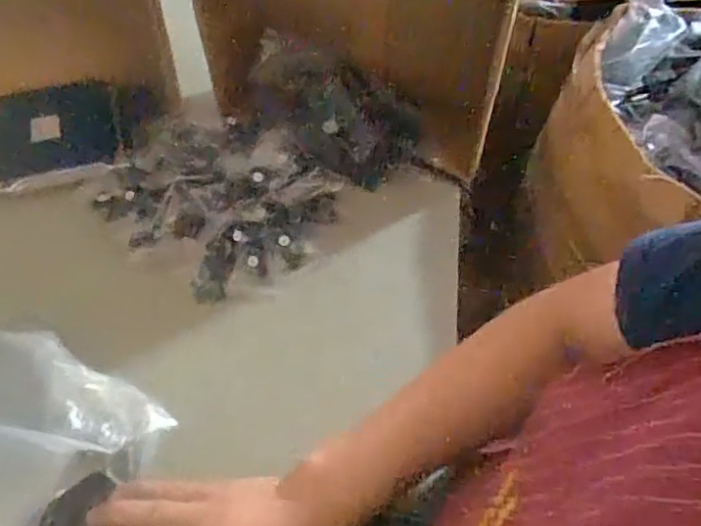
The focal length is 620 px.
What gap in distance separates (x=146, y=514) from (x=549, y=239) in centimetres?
50.3

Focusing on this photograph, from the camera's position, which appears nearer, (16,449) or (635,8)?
(16,449)

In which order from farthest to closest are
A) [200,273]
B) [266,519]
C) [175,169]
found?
[175,169] → [200,273] → [266,519]

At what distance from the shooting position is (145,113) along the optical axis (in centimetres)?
71.0

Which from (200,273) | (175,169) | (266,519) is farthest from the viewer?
(175,169)

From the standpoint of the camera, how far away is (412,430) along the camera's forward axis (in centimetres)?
47.5

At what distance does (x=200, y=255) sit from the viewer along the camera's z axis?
0.60 m

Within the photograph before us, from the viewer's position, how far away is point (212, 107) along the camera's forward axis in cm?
70.7

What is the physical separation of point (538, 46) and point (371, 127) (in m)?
0.35

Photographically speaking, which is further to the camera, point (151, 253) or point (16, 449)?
point (151, 253)

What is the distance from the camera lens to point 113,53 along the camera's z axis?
67.0 centimetres

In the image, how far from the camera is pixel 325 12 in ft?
1.93

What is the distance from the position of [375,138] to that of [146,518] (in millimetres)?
430

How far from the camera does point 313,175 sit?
68.3 cm

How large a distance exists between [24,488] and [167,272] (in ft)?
0.75

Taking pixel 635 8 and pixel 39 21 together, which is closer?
pixel 39 21

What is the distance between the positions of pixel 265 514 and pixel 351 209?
1.101 feet

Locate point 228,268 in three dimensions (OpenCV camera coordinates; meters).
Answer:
(-0.120, 0.003, 0.608)

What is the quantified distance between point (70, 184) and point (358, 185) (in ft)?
1.06

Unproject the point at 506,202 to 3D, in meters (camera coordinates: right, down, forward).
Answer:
(0.181, -0.073, 0.721)

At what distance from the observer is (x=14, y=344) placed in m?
0.51

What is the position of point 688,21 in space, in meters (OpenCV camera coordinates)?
(0.411, -0.296, 0.732)

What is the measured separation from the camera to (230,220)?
2.084ft
